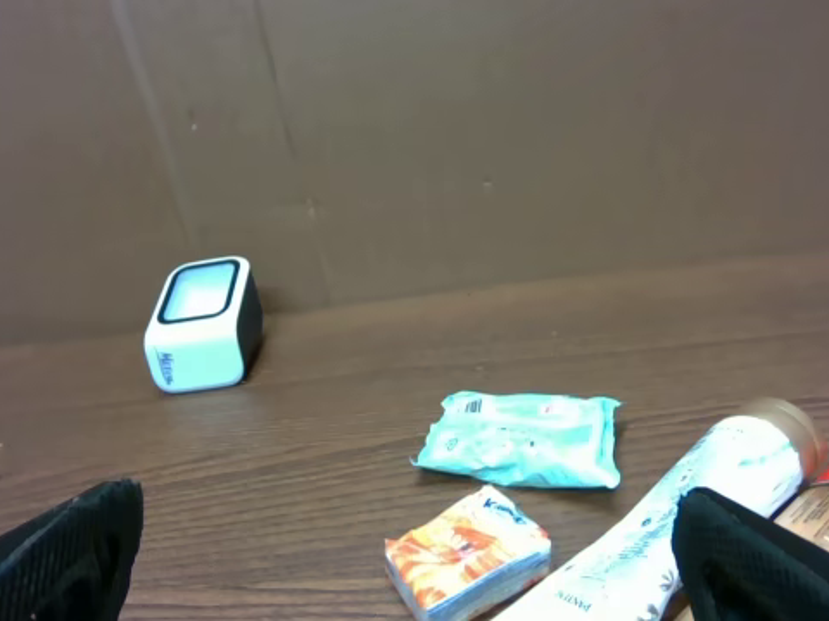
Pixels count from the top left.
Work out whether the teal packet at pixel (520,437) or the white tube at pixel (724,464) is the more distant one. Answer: the teal packet
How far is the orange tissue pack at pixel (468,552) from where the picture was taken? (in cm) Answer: 27.7 centimetres
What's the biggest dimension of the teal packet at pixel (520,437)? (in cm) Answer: 12.0 centimetres
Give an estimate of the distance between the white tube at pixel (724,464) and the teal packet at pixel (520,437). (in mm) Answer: 116 millimetres
